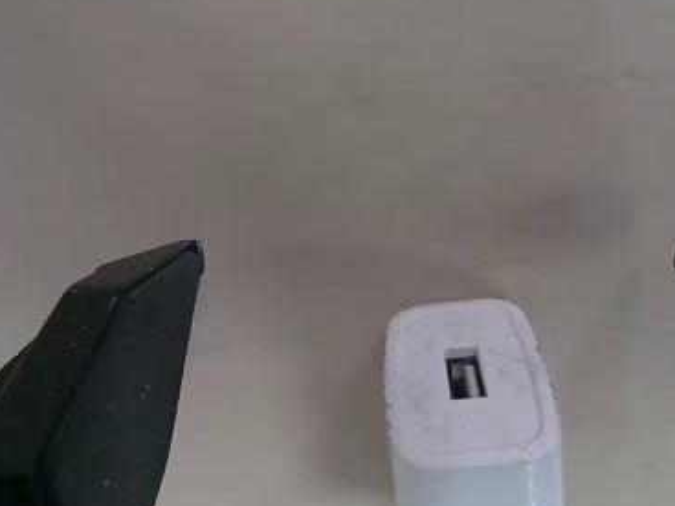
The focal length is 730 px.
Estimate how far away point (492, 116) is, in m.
0.098
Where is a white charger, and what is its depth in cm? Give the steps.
Location: (472, 455)
Edges: (395, 480), (561, 470)
Size in the image = √((561 - 395)² + (480 - 470)²) = 166 px
Actual size ≈ 2.1 cm
Depth = focal length × actual size / size in the image = 730 × 2.1 / 166 = 9.2 cm
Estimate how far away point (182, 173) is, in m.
0.102
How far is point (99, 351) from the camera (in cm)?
6.9
